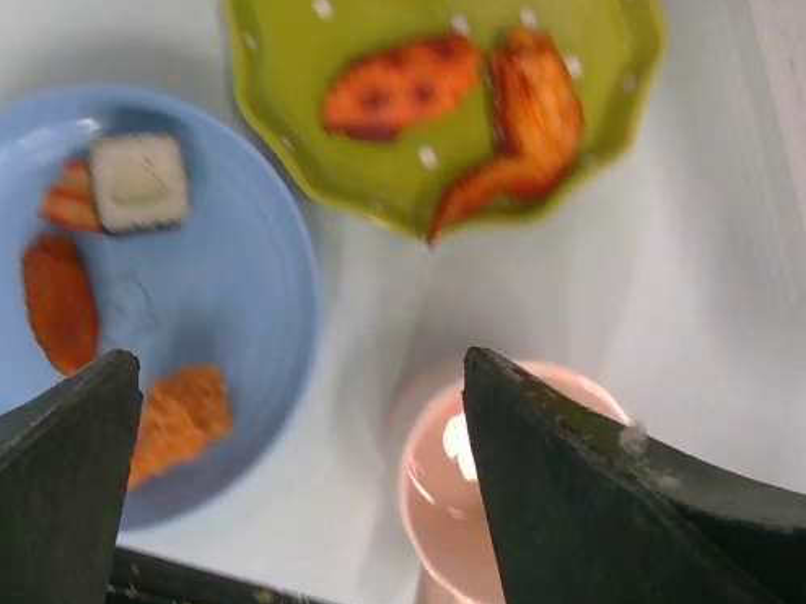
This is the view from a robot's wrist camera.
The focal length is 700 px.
If a vertical line through the gripper splits the frame and I delete the piece lacking the orange nugget located at [406, 87], is it the right or left piece that gets deleted?
[A] right [B] left
[B] left
In the camera image, with column numbers increasing leftward, does the pink cup located at [458, 601] have a smaller or larger column number than the gripper?
[A] larger [B] smaller
[B] smaller
